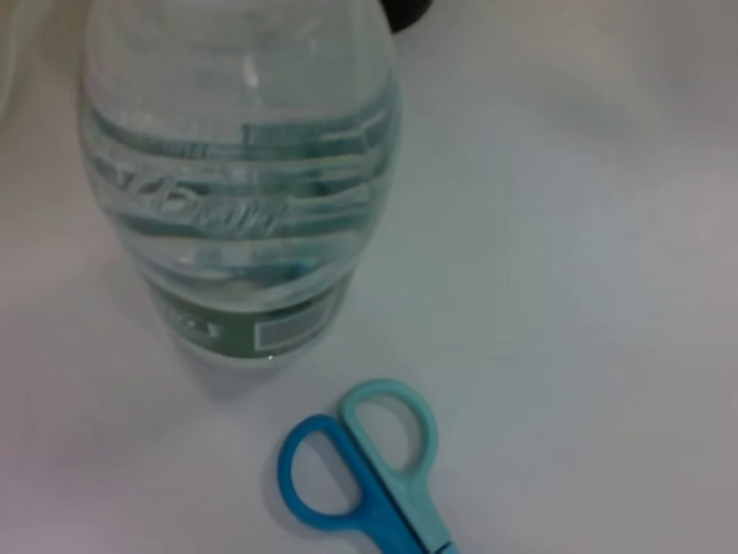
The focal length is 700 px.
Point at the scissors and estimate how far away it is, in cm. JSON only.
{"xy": [396, 513], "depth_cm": 21.7}
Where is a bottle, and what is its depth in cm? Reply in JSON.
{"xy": [239, 120], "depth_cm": 10.8}
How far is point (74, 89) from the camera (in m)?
0.248
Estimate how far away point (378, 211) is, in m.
0.244
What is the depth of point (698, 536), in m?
0.230
